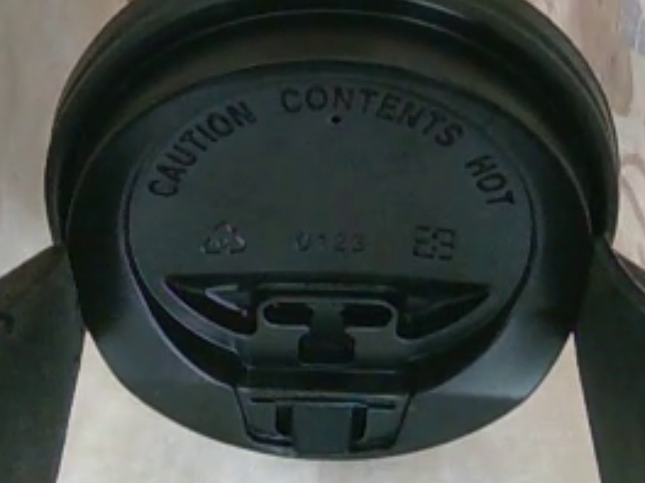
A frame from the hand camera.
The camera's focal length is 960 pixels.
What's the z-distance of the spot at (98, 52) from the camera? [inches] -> around 4.9 inches
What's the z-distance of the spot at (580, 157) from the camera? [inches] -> around 5.2 inches
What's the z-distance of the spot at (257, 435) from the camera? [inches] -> around 6.0 inches
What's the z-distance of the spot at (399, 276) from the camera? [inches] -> around 5.3 inches
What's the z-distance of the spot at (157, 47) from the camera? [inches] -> around 4.9 inches
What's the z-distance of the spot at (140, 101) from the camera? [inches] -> around 4.7 inches
